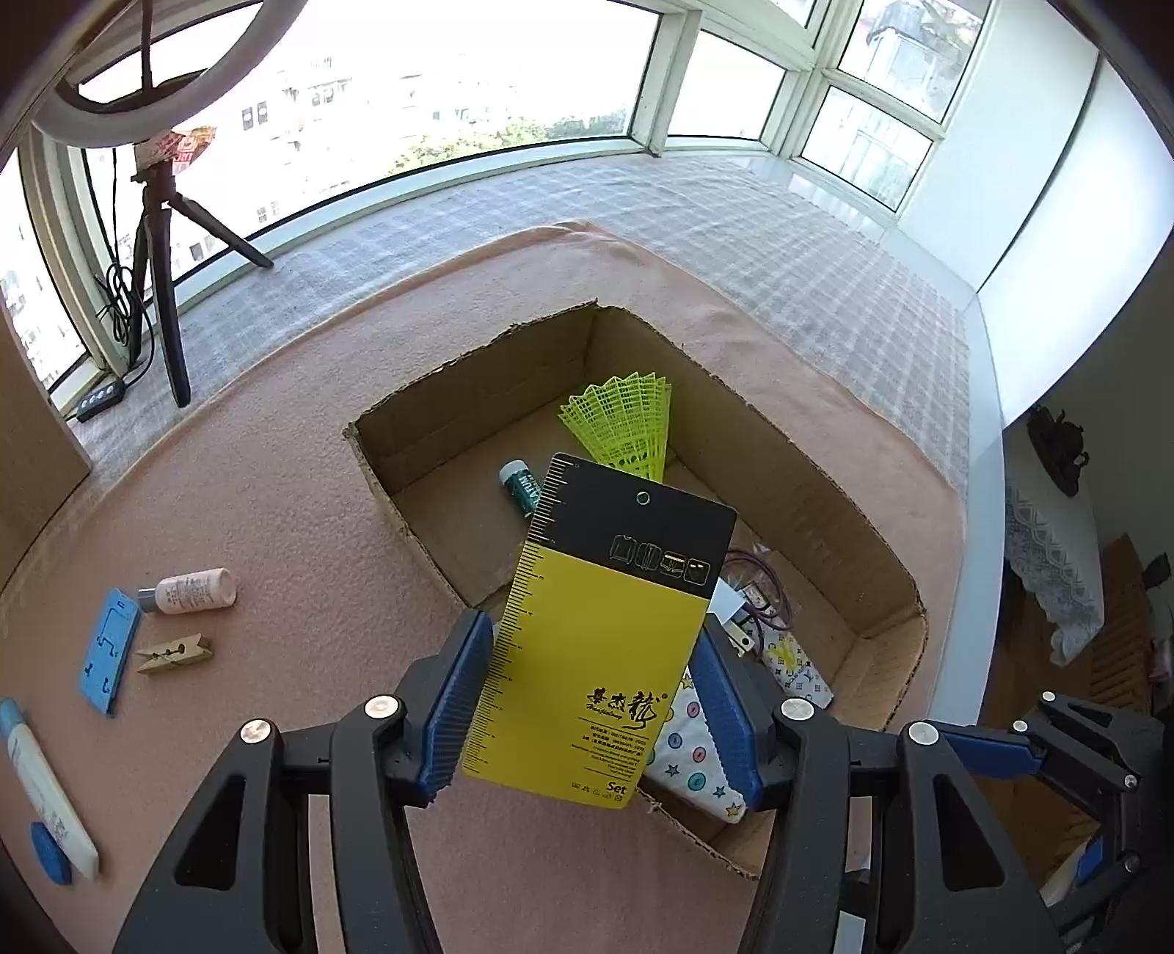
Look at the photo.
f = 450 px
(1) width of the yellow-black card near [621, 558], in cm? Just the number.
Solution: 4.9
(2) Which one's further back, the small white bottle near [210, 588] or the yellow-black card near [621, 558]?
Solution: small white bottle
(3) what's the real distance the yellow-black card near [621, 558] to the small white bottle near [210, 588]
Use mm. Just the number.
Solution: 214
